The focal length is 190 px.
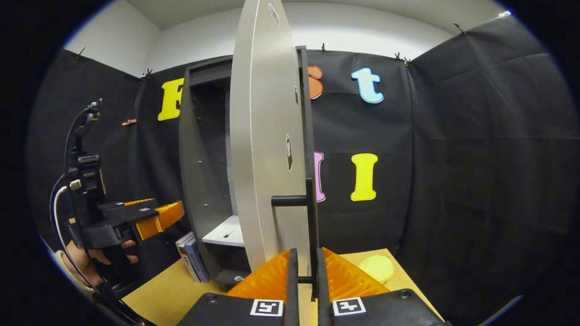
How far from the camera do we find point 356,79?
81.8 cm

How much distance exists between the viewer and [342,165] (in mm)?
849

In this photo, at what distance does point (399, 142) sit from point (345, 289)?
0.93 metres

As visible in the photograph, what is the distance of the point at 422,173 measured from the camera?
749 mm

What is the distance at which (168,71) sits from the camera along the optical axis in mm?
864

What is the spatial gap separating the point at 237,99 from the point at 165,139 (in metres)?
1.02

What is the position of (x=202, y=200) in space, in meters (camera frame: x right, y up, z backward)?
(-0.236, -0.112, -0.459)

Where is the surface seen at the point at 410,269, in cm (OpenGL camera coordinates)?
(64.1, -65.8, -71.5)

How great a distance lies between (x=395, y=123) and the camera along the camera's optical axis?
0.82m

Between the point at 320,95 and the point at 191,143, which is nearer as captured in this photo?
the point at 191,143

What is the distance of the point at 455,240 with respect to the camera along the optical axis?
0.48 metres

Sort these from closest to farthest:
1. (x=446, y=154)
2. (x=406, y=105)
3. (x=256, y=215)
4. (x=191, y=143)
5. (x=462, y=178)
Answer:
(x=256, y=215) → (x=191, y=143) → (x=462, y=178) → (x=446, y=154) → (x=406, y=105)

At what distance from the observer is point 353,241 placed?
2.860ft

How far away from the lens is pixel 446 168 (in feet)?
1.95

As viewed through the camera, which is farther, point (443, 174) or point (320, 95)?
point (320, 95)

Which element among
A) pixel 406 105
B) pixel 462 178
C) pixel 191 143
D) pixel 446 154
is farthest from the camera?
pixel 406 105

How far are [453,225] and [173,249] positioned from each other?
4.895 ft

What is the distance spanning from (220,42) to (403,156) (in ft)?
4.49

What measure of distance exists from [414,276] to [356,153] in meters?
0.83

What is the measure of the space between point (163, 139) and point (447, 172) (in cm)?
141.1

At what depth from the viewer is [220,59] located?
0.39m

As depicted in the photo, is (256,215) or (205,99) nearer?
(256,215)

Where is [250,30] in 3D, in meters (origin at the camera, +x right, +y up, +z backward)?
(-0.035, 0.123, -0.118)
